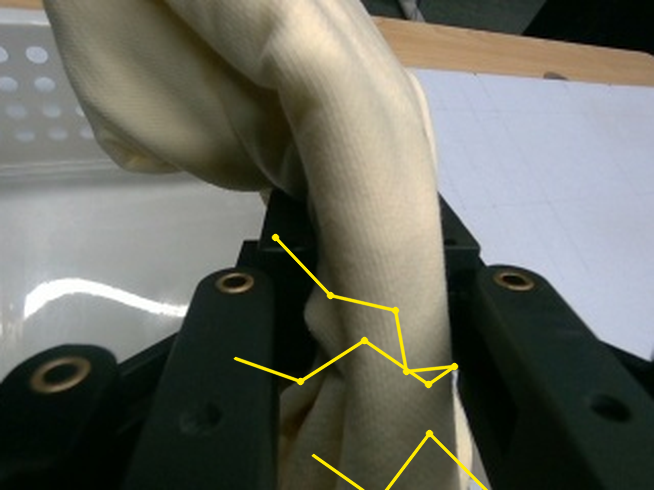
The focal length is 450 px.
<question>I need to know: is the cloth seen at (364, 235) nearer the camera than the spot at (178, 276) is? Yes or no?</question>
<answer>yes</answer>
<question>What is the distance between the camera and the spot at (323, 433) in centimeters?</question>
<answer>8.9 centimetres</answer>
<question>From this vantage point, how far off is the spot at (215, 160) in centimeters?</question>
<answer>11.3 centimetres</answer>
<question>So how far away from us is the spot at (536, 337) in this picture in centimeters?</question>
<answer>6.5 centimetres</answer>
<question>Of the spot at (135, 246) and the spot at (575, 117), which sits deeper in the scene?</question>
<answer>the spot at (575, 117)</answer>
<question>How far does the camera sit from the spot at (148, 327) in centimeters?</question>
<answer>21.8 centimetres</answer>
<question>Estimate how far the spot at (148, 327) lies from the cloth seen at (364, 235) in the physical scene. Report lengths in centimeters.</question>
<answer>17.8 centimetres</answer>
